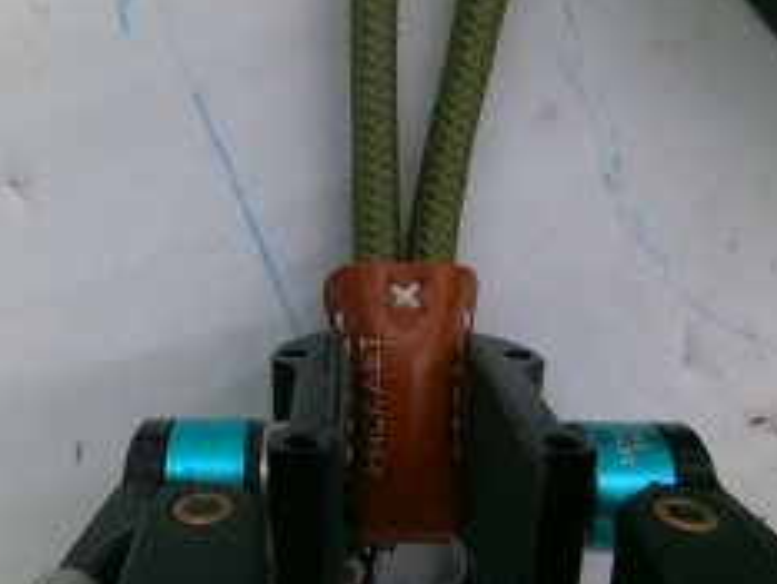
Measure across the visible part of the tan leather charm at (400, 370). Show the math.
Physical span ≈ 3.3 cm
Edge pixels: (400, 265), (400, 542)
Span in pixels = 542 - 265 = 277 px
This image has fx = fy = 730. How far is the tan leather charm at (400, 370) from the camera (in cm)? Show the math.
Distance from the camera = focal length * physical span / span in pixels = 730 * 3.3 / 277 = 8.7 cm
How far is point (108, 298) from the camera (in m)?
0.116
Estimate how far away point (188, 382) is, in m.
0.116
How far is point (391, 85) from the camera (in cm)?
9.0
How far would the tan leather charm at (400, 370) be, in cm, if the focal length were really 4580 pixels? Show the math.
Distance from the camera = focal length * physical span / span in pixels = 4580 * 3.3 / 277 = 54.6 cm
